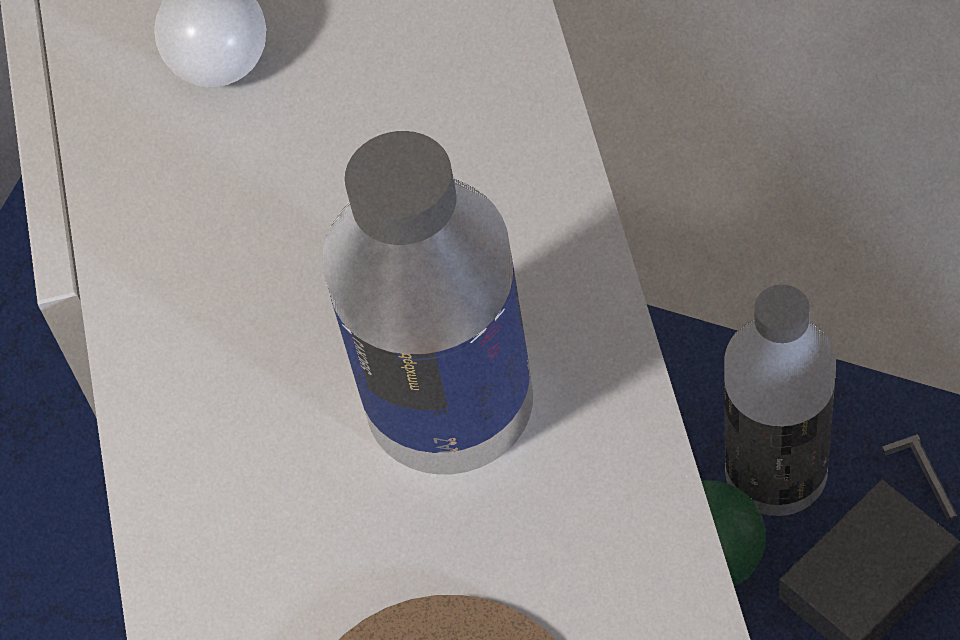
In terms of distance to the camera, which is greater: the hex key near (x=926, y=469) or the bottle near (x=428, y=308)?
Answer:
The hex key, it's more distant.
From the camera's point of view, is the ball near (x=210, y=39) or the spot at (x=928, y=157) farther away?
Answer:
I think the spot at (x=928, y=157).
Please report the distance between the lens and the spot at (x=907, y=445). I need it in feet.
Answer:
It's about 4.4 feet away.
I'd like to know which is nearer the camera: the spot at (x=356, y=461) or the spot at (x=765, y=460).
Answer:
That's the spot at (x=356, y=461).
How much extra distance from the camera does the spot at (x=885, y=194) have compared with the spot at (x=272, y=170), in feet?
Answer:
by 5.4 feet
